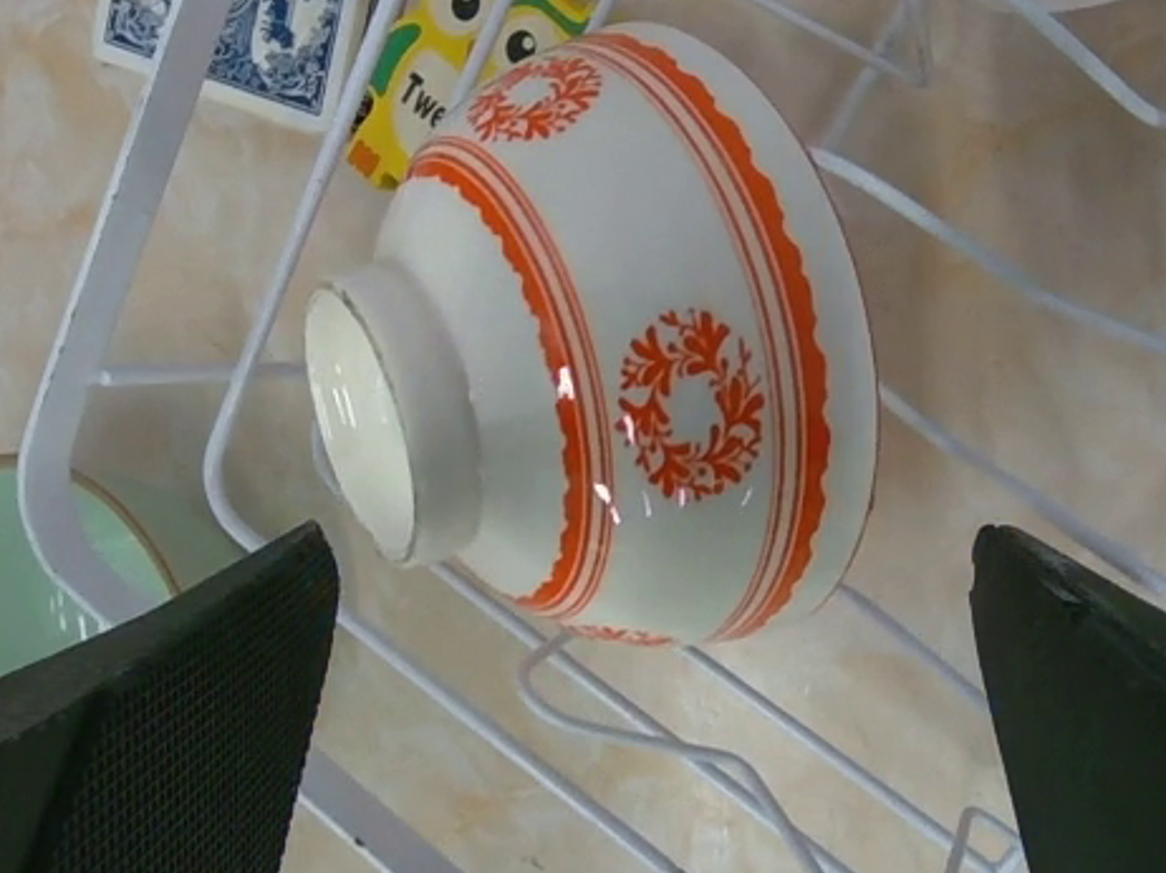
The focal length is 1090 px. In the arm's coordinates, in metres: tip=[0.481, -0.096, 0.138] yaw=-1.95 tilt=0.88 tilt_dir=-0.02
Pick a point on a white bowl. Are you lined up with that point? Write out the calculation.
White bowl: at (594, 349)
Where the gripper would land if lowered straight down: (681, 543)
Offset right in the picture ≈ -0.009 m
Offset up in the picture ≈ 0.028 m
Picture right, in the arm's axes = (cos(yaw), sin(yaw)) = (cos(-1.95), sin(-1.95)) = (-0.370, -0.929)
Picture up, in the arm's axes = (-sin(yaw), cos(yaw)) = (0.929, -0.370)
Move = offset right × picture right + offset up × picture up = -0.009 × (-0.370, -0.929) + 0.028 × (0.929, -0.370) = (0.029, -0.002) m
Target = tip + move = (0.481, -0.096) + (0.029, -0.002) = (0.510, -0.098) m
Distance to move = √(0.029² + (-0.002)²) = 0.029 m
Lined up (within 0.02 m)? 0.029 ≥ 0.02, so no
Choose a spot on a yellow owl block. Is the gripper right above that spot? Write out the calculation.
Yellow owl block: at (432, 36)
Where the gripper would land if lowered straight down: (681, 543)
Offset right in the picture ≈ -0.098 m
Offset up in the picture ≈ 0.104 m
Picture right, in the arm's axes = (cos(yaw), sin(yaw)) = (cos(-1.95), sin(-1.95)) = (-0.370, -0.929)
Picture up, in the arm's axes = (-sin(yaw), cos(yaw)) = (0.929, -0.370)
Move = offset right × picture right + offset up × picture up = -0.098 × (-0.370, -0.929) + 0.104 × (0.929, -0.370) = (0.133, 0.053) m
Target = tip + move = (0.481, -0.096) + (0.133, 0.053) = (0.614, -0.043) m
Distance to move = √(0.133² + 0.053²) = 0.143 m
Lined up (within 0.02 m)? 0.143 ≥ 0.02, so no
